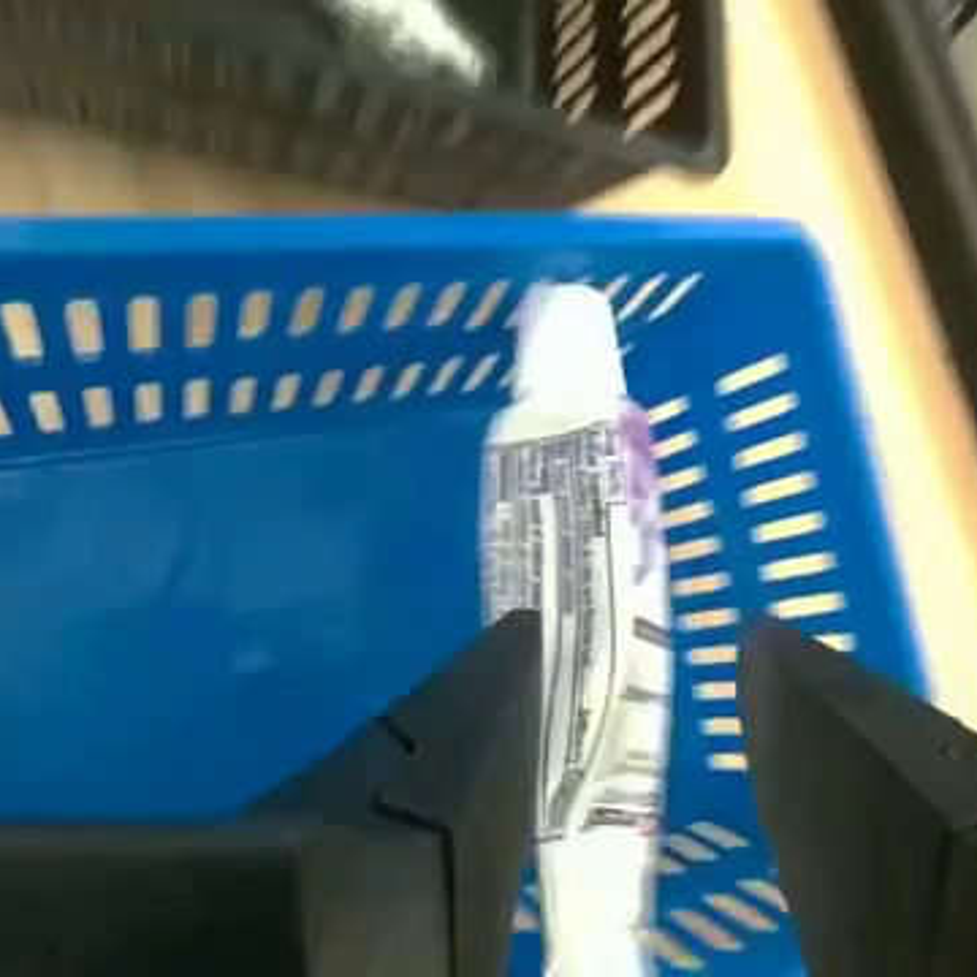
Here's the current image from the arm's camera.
Q1. Estimate the white cap's real width, not how big it looks in the image.
A1. about 15 mm

Q2. Give the 3D distance separating the black bin @ (207, 77) and the white tube @ (573, 557).
A2. about 90 mm

